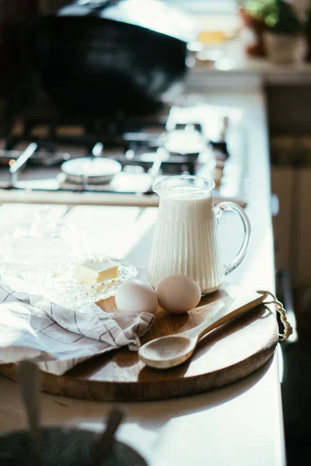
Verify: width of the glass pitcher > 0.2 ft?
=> yes
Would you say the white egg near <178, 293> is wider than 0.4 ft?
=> no
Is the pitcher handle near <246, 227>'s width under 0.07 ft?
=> no
